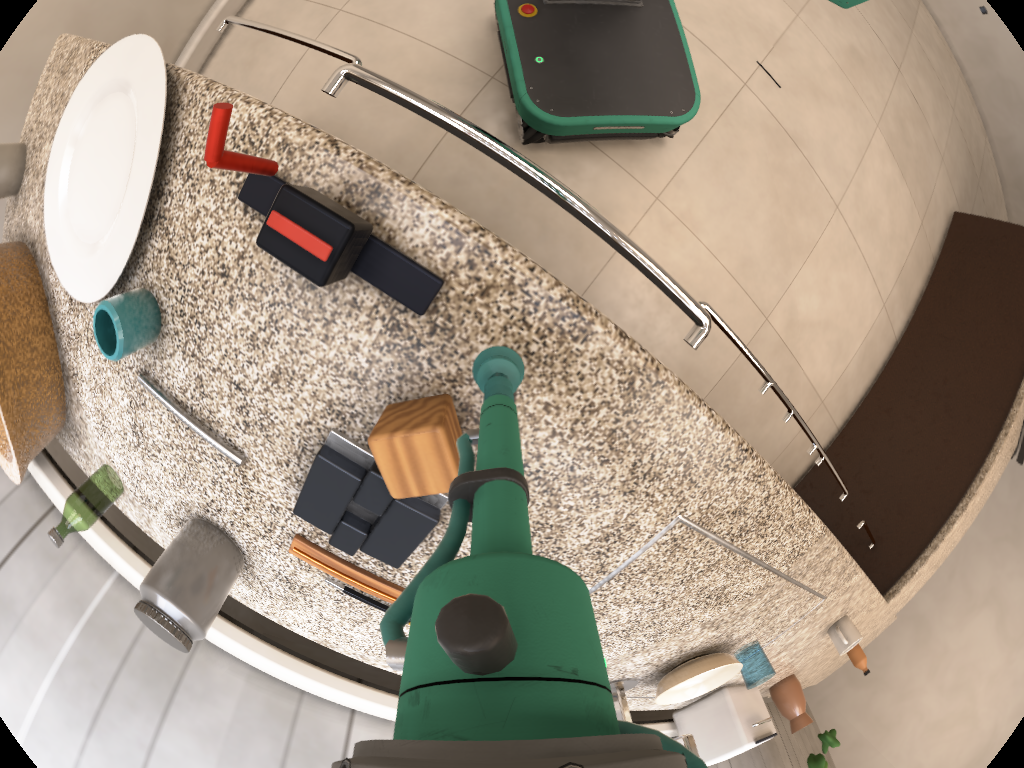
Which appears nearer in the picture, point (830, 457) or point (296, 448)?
point (296, 448)

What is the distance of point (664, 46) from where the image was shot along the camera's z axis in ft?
2.004

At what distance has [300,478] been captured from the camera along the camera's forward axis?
30.6 cm

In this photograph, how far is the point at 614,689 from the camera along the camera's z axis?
1.741 feet

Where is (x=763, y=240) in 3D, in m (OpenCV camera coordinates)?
(0.928, -0.530, 1.066)

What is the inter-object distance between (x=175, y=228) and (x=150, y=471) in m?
0.323

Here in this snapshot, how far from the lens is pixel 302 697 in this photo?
1.319 feet

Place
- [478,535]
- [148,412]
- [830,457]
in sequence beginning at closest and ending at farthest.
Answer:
1. [478,535]
2. [148,412]
3. [830,457]

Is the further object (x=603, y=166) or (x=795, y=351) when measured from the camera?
(x=795, y=351)

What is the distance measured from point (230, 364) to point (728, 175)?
141.7 centimetres

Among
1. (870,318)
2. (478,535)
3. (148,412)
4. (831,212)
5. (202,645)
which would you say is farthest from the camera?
(870,318)

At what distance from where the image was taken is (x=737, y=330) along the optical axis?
1.203 m

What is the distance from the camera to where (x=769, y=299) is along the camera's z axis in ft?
3.792

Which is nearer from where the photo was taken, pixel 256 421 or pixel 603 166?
pixel 256 421

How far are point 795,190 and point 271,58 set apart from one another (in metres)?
1.999

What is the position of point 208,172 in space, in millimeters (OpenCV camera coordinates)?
(-247, -172, 191)

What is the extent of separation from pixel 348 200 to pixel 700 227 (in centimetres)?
119.5

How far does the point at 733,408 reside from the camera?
52.58 inches

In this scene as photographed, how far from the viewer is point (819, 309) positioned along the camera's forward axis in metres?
1.172

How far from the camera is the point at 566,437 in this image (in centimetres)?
29.6

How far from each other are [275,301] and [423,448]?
0.165m

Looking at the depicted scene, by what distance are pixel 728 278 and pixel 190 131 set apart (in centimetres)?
142.6

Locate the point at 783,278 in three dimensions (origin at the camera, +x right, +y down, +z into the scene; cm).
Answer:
(105.8, -41.1, 112.2)
